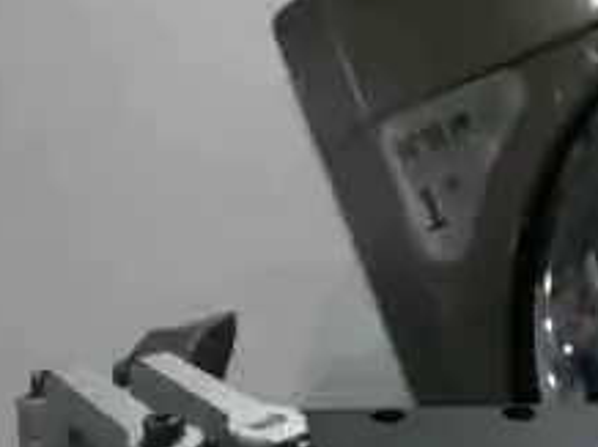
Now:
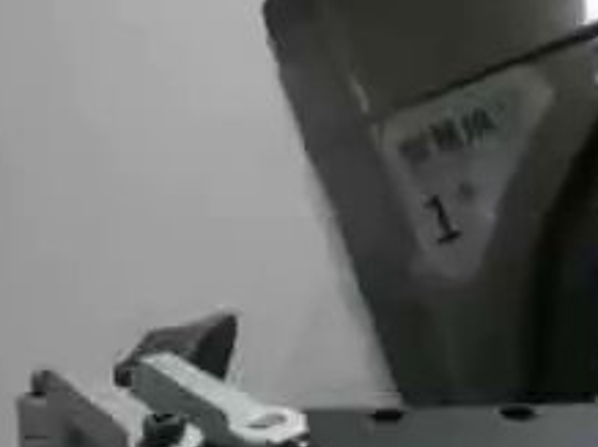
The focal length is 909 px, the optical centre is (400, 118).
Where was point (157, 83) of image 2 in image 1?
[185, 71]
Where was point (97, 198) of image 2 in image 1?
[133, 181]
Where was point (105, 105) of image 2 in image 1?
[137, 93]
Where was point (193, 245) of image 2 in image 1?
[223, 222]
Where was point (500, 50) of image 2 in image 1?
[485, 57]
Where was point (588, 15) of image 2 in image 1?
[563, 23]
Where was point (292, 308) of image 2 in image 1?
[317, 279]
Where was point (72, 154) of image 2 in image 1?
[109, 141]
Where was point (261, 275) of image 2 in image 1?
[288, 249]
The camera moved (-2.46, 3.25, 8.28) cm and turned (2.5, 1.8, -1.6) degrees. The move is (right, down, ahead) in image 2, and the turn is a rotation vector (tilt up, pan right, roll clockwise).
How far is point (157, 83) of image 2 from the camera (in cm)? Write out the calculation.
Match in image 1: (185, 71)
Lens distortion: small
Corrected for the turn = (185, 71) rotated by (-2.5, -1.8, 1.6) degrees = (156, 104)
Disparity in y = 104 - 83 = 21 px
Pixels from centre = 104 - 118 = -14 px
Depth = (focal length · move down - pixels from centre · move ahead) / disparity = (909 · 3.25 - (-14) · 8.28) / 21 = (2954.25 - (-115.92)) / 21 = 3070.17 / 21 = 146.2 cm
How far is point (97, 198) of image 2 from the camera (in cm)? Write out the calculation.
Match in image 1: (133, 181)
Lens distortion: small
Corrected for the turn = (133, 181) rotated by (-2.5, -1.8, 1.6) degrees = (98, 214)
Disparity in y = 214 - 198 = 16 px
Pixels from centre = 214 - 118 = 96 px
Depth = (focal length · move down - pixels from centre · move ahead) / disparity = (909 · 3.25 - 96 · 8.28) / 16 = (2954.25 - 794.88) / 16 = 2159.37 / 16 = 135.0 cm
